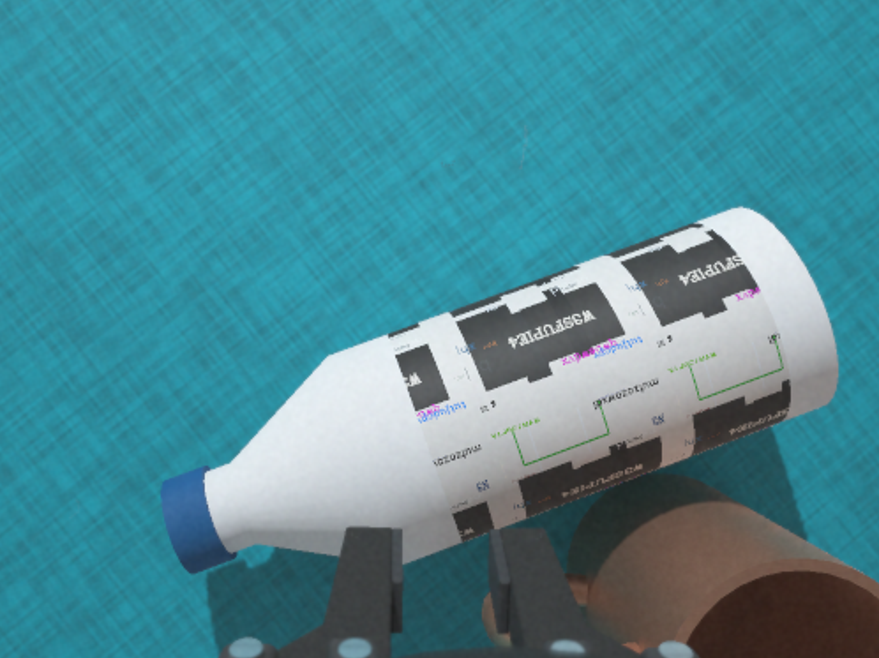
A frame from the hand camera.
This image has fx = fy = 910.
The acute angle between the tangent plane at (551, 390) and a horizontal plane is 8 deg.
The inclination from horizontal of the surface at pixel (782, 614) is 90 deg.
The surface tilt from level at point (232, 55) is 0 deg.
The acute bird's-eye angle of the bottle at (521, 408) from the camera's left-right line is 20 deg.
